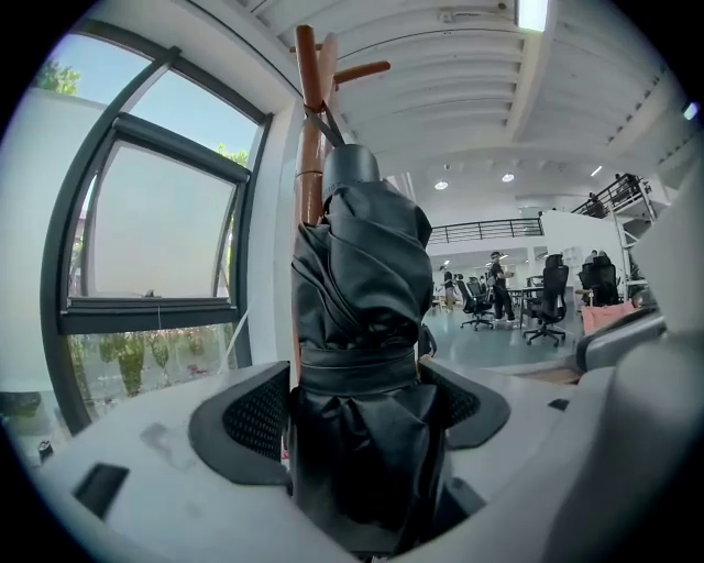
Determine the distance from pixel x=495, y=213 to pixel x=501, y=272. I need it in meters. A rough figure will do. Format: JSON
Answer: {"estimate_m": 3.8}
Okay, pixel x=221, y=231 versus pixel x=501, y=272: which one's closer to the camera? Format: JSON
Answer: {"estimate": "pixel x=221, y=231"}
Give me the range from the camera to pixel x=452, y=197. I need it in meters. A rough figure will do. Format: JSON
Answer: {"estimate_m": 5.6}
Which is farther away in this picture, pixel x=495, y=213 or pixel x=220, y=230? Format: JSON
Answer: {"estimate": "pixel x=495, y=213"}
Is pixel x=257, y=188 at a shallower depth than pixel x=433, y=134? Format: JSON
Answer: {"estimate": true}
